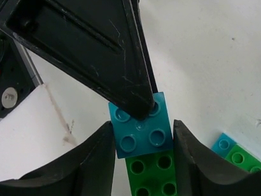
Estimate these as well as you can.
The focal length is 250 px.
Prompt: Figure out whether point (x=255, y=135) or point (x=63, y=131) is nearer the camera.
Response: point (x=255, y=135)

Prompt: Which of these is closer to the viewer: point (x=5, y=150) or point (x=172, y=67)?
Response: point (x=172, y=67)

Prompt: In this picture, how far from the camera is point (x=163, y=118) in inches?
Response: 5.4 inches

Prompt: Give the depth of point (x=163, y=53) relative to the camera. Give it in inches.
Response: 11.0 inches

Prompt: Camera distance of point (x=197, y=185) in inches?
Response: 2.7 inches

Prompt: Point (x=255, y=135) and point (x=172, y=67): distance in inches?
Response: 4.2 inches

